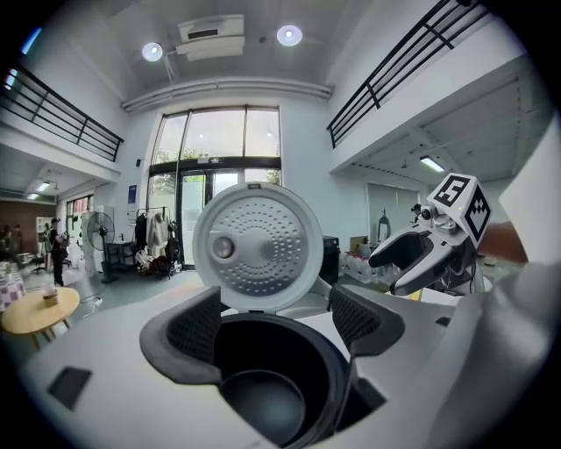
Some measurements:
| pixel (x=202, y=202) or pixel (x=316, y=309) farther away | pixel (x=202, y=202) |
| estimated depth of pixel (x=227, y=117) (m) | 3.32 |
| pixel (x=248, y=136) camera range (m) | 3.43 |
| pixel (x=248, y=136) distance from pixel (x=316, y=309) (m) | 4.26 |
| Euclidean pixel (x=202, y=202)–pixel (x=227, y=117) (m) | 2.72 |
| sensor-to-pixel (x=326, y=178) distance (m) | 3.47 |
